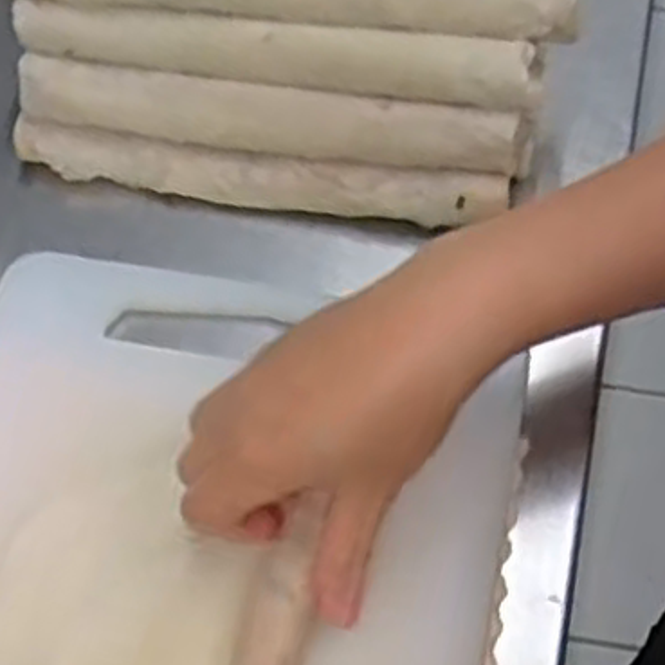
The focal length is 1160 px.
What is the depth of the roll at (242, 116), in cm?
46.9
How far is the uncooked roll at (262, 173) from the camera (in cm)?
47.8
